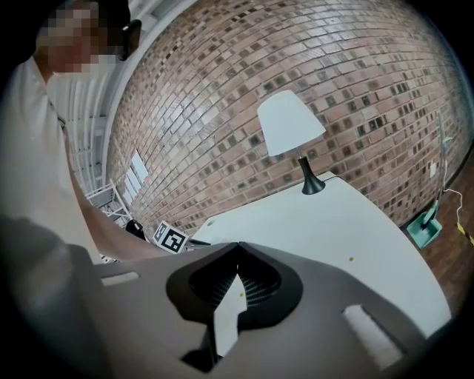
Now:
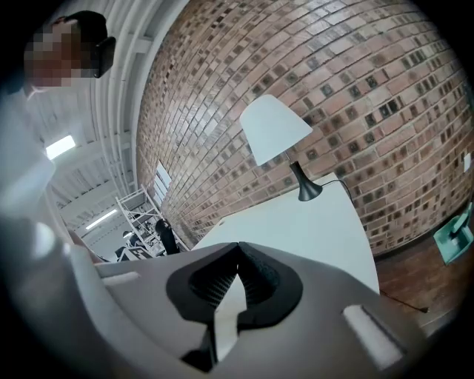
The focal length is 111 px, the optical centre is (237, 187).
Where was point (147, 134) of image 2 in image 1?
[126, 119]
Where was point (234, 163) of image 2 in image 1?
[232, 156]
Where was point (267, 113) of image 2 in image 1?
[293, 106]
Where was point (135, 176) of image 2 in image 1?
[103, 169]
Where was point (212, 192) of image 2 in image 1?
[199, 189]
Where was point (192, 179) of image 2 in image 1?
[176, 173]
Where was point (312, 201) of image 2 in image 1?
[319, 194]
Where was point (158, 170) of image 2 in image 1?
[132, 162]
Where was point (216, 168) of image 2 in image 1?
[209, 161]
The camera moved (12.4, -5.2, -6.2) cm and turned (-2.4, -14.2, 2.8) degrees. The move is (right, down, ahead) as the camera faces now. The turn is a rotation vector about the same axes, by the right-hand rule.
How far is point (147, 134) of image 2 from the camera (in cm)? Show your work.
Match in image 1: (126, 119)
Lens distortion: too large to triangulate
Depth ≈ 106.4 cm
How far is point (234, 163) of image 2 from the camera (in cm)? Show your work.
Match in image 1: (232, 156)
Lens distortion: small
With the camera's turn undone = (232, 156) rotated by (2.4, 14.2, -2.8) degrees = (258, 150)
Parallax in x = 258 - 234 = 24 px
Pixels from centre = 258 - 237 = 21 px
Depth = (focal length * move right - pixels from centre * move ahead) / parallax = (111 * 12.4 - 21 * (-6.2)) / 24 = (1376.4 - (-130.2)) / 24 = 1506.6 / 24 = 62.8 cm
